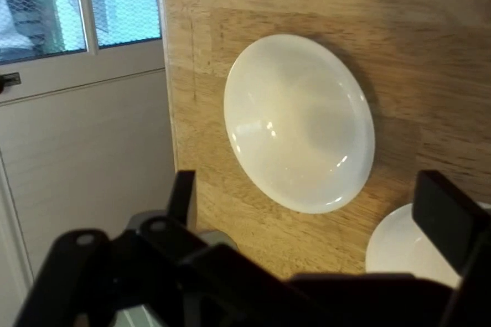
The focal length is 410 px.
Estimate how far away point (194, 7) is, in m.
0.380
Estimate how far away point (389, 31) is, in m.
0.258
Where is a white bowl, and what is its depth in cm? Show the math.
Location: (295, 105)
Edge pixels: (257, 40), (340, 206)
Apparent size = sqrt((340 - 257)**2 + (206 - 40)**2) = 186 px
Physical size ~ 13.2 cm
Distance = focal length * physical size / apparent size = 410 * 13.2 / 186 = 29.1 cm
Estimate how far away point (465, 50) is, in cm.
23.0
